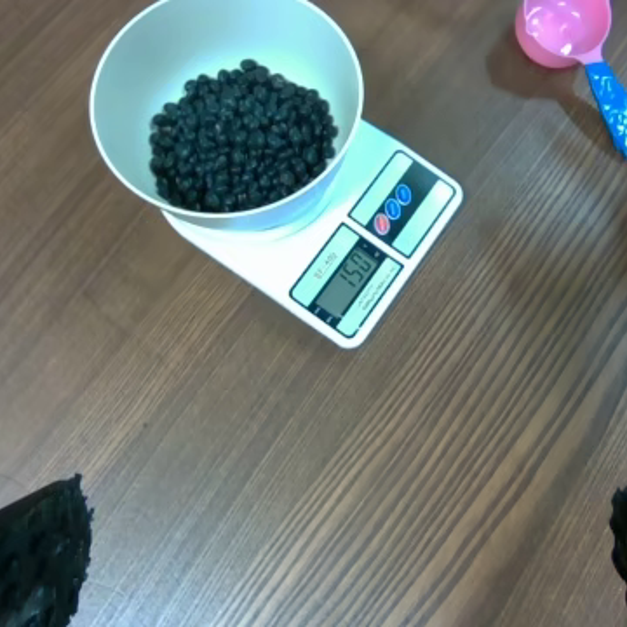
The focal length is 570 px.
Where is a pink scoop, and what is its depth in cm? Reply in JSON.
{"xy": [561, 25], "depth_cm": 43.9}
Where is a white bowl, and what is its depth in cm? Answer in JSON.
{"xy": [190, 37], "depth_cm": 38.8}
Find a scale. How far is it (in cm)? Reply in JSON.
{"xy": [333, 263], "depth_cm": 40.5}
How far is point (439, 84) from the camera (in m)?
0.47
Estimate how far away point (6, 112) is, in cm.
45.6
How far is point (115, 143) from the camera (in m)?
0.35
